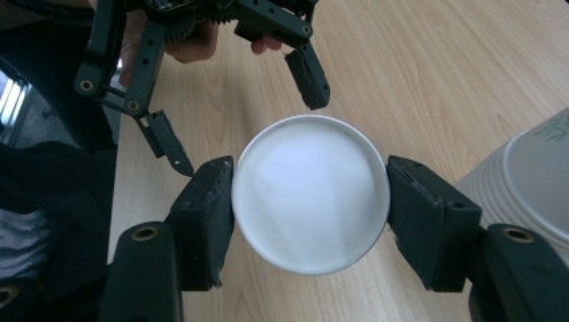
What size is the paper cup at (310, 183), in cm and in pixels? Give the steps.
Actual size ~ 4.8 cm
Edges: (310, 116), (310, 274)
Size in the image = 274 - 116 = 158 px
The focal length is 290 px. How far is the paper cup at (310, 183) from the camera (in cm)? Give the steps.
Depth = focal length * actual size / size in the image = 290 * 4.8 / 158 = 8.8 cm
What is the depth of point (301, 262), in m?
0.086
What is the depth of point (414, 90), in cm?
32.0
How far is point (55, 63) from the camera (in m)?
0.394
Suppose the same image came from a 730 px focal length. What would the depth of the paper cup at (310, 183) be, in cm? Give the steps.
Depth = focal length * actual size / size in the image = 730 * 4.8 / 158 = 22.2 cm
